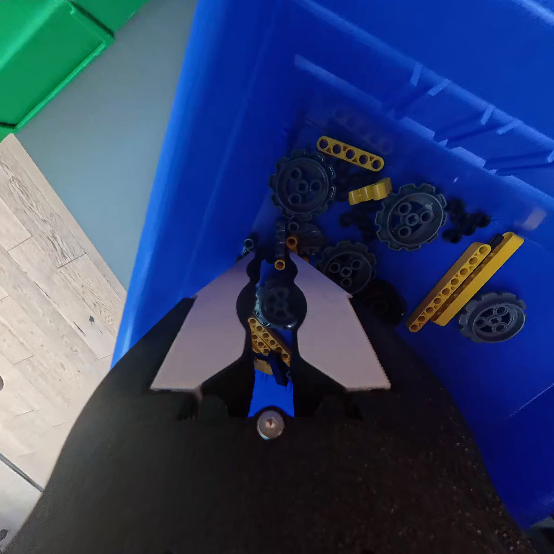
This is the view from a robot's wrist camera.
What depth does the camera see the point at (315, 79) at? [inches]

3.5 inches

Is the point at (242, 399) in front of the blue bin at pixel (209, 150), as seen from the camera? Yes or no?

No

Please report the distance between the lens and the yellow beam at pixel (267, 338). [inches]

7.2 inches

Which is closer to the camera if you compare the point at (533, 520) and the point at (173, 91)?

The point at (173, 91)

The dark gear at pixel (277, 302) closer than the point at (246, 137)? Yes or no?

No

So how far away from us is the point at (383, 360) in this picture? [inches]

2.8 inches

